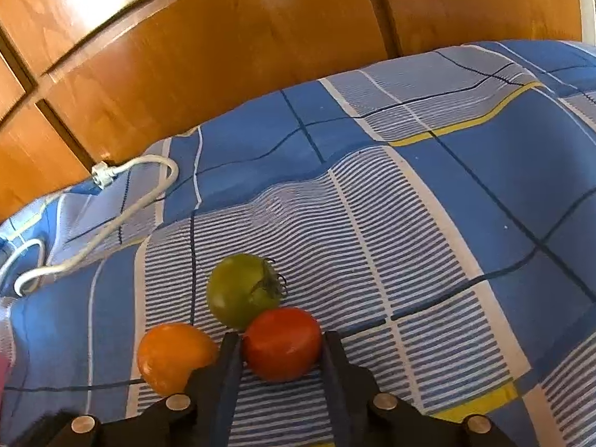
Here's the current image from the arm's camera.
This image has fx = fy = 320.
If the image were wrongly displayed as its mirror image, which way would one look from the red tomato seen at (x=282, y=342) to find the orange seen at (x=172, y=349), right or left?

right

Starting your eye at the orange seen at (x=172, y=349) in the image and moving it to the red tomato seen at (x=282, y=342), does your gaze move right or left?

right

